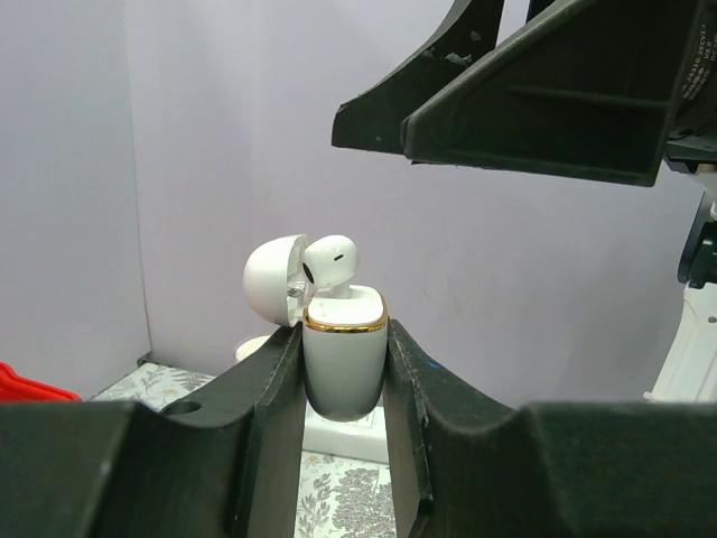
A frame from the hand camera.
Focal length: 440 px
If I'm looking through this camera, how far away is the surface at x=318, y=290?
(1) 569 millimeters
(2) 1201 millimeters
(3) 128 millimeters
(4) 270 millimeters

3

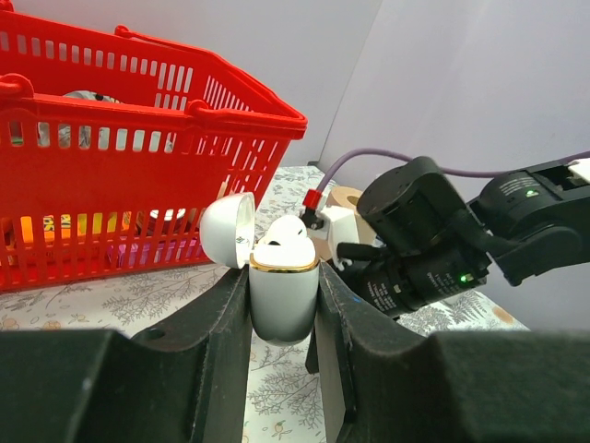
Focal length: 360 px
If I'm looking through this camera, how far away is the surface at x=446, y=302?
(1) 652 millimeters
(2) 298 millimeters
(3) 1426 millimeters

1

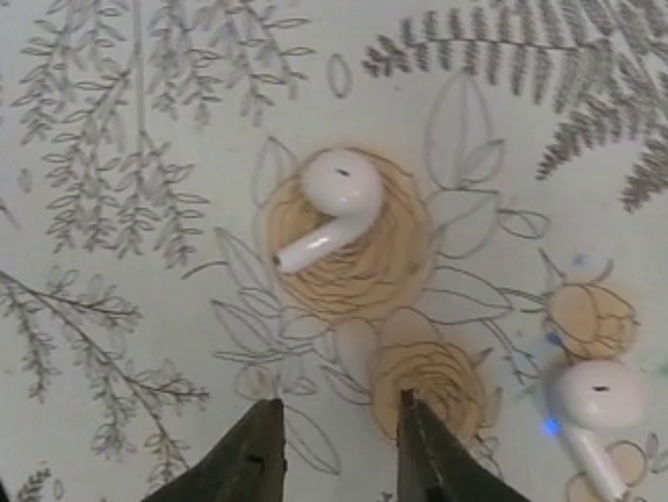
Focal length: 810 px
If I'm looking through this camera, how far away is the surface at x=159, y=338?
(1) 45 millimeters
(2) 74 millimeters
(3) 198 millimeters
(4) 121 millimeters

3

